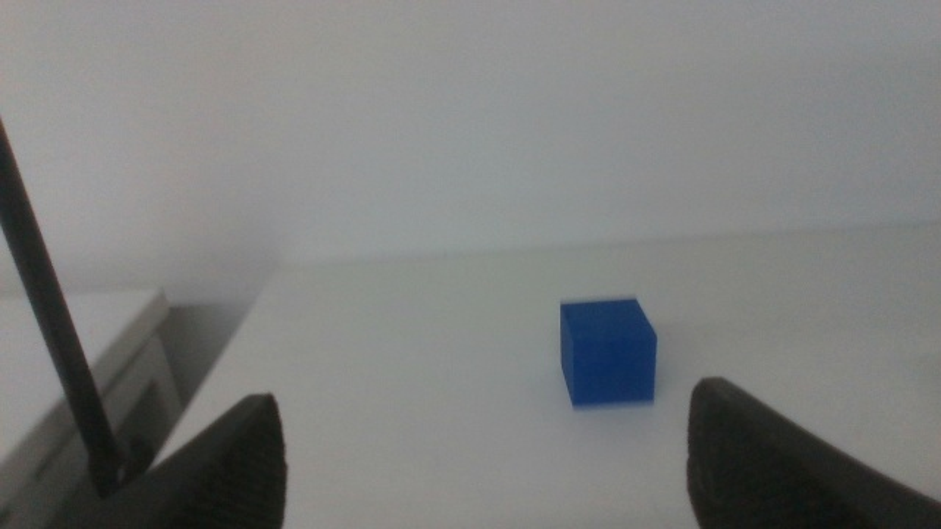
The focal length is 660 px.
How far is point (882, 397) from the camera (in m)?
0.41
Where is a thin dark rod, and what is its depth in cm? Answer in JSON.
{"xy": [21, 228], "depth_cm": 40.8}
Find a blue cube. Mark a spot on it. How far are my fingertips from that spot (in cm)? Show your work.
Where the fingertips would meet: at (492, 438), depth ≈ 11.9 cm
Blue cube: at (609, 338), depth ≈ 40.5 cm
Ahead = object depth − fingertip depth = 40.5 − 11.9 = 28.6 cm
Right of the fingertips ≈ 8.1 cm
Down from the fingertips ≈ 1.4 cm
Distance = √(ahead² + right² + down²) = √(28.6² + 8.1² + 1.4²) = 29.8 cm
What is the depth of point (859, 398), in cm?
41.2
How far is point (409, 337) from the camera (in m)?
0.53
